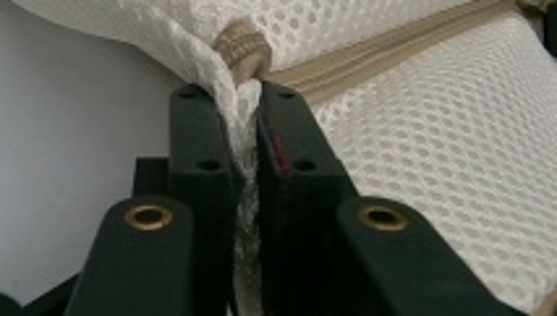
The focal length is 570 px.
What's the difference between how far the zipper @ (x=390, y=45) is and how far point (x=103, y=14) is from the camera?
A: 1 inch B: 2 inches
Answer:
B
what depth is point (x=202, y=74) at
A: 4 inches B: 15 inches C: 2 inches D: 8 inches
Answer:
A
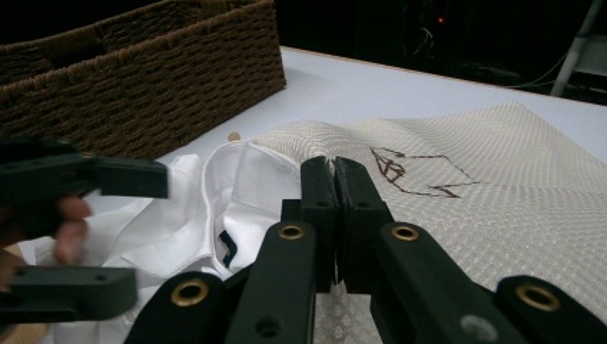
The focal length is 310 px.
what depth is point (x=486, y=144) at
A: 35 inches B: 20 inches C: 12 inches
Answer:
C
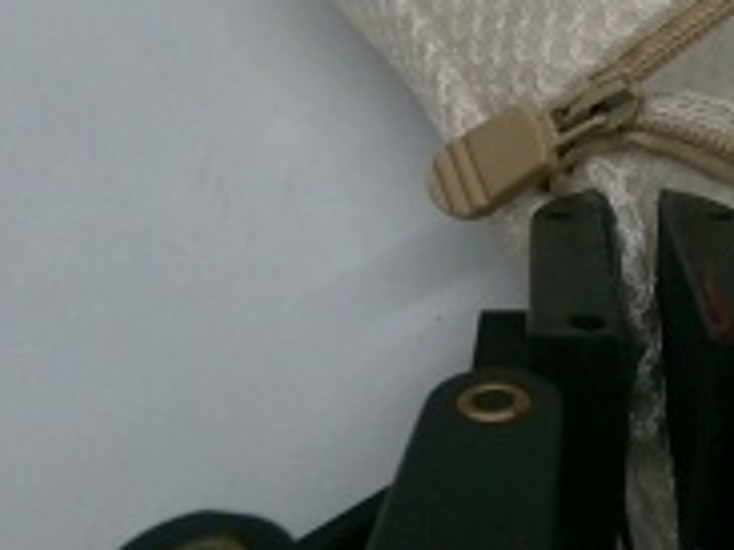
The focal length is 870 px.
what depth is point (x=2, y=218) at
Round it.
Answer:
6 inches
